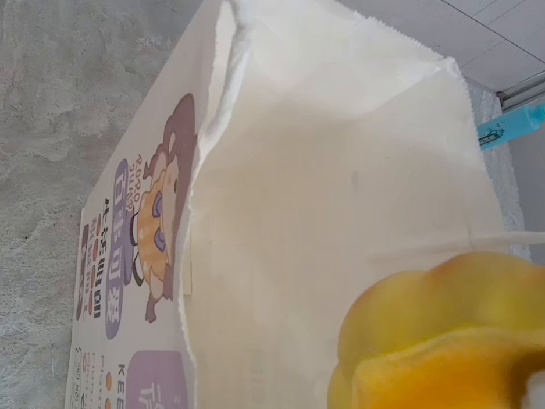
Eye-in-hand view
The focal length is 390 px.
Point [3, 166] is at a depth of 30 centimetres.
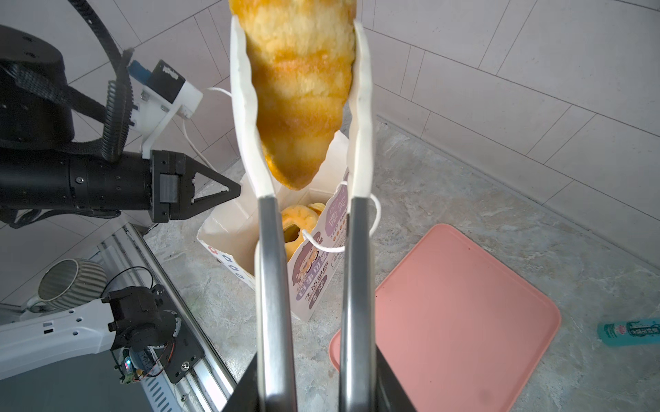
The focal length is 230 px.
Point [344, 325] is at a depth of 7 centimetres.
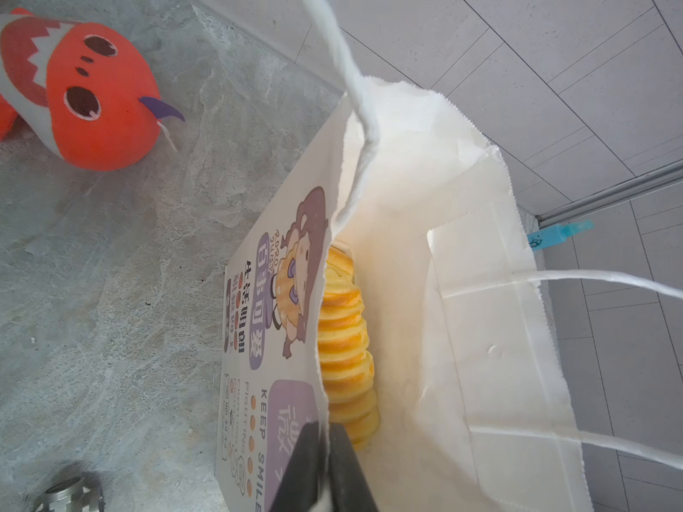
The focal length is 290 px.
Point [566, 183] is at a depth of 76 centimetres.
